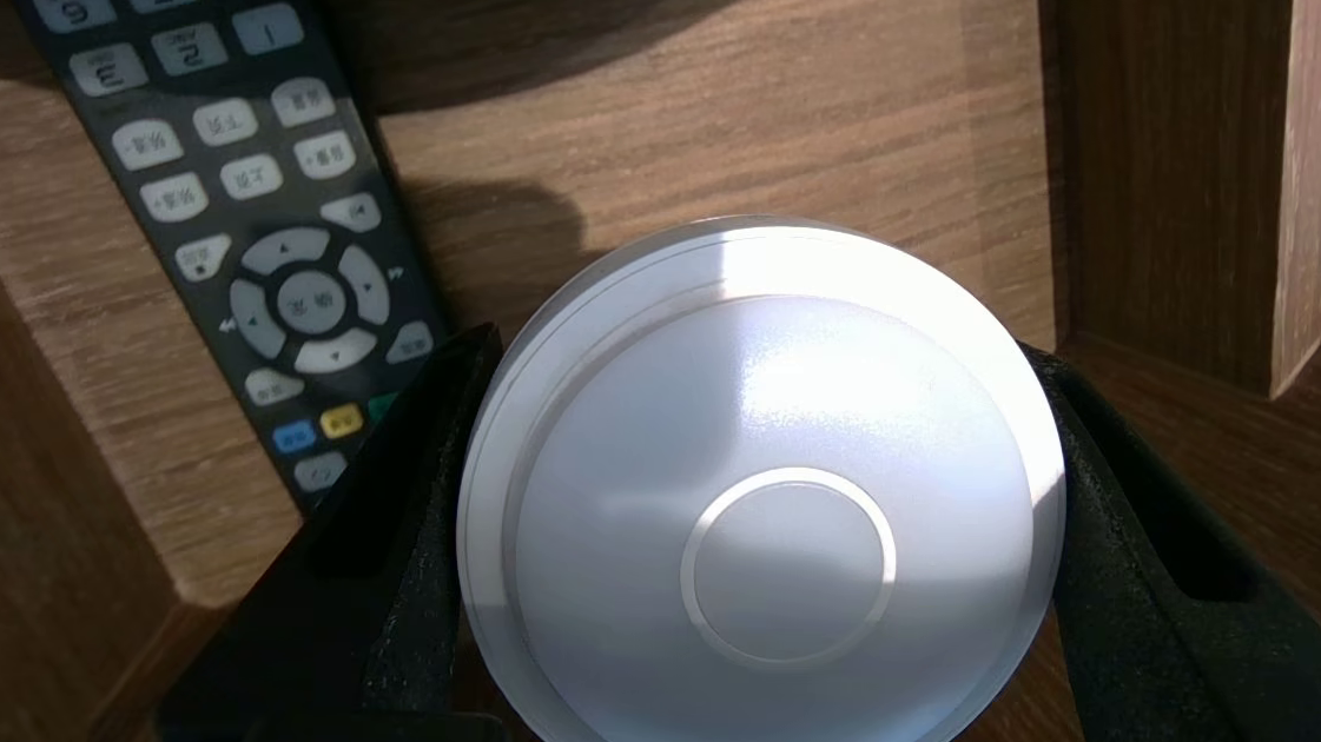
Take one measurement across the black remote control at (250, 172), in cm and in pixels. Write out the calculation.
True size: about 4.8 cm
Endpoints: (144, 232), (361, 110)
Size in the image = sqrt((361 - 144)^2 + (232 - 110)^2) = 249 px
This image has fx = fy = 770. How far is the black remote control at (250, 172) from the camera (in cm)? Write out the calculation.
Depth = focal length * true size / size in the image = 770 * 4.8 / 249 = 14.8 cm
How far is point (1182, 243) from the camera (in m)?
0.170
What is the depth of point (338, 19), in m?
0.160
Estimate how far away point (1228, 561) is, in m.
0.078
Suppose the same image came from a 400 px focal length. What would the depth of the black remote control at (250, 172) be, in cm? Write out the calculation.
Depth = focal length * true size / size in the image = 400 * 4.8 / 249 = 7.7 cm
